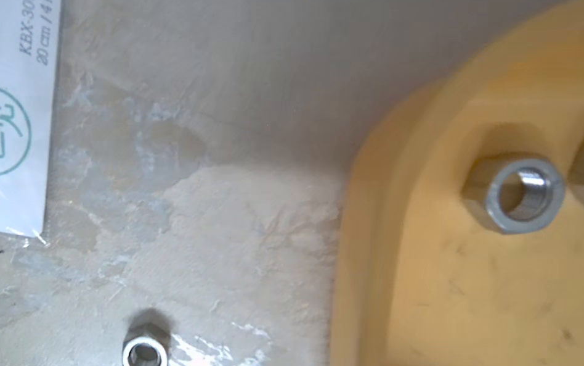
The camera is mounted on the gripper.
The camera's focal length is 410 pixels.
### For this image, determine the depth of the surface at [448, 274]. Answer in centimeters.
It's 17.9 cm away.

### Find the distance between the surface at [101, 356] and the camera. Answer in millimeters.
The camera is 159 mm from the surface at [101, 356].

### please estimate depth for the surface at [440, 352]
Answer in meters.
Estimated at 0.182 m.

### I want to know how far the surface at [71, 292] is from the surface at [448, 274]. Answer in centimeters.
Just about 14.8 cm.

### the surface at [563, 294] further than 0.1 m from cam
Yes.

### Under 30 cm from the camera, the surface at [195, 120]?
Yes.

